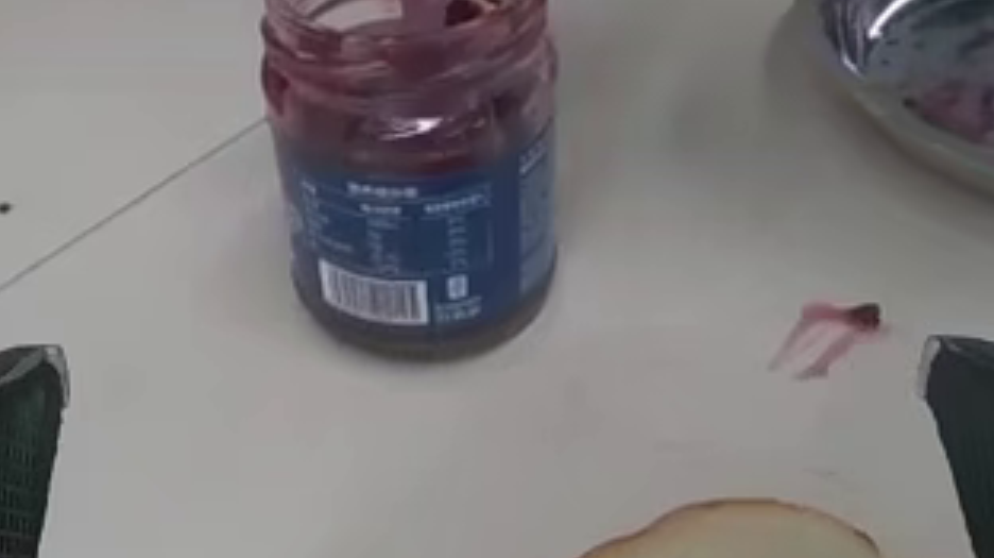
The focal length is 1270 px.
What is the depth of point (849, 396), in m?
0.258
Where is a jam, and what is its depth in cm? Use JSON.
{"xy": [415, 58], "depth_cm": 23.1}
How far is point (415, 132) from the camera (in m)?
0.236
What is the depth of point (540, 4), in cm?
23.0
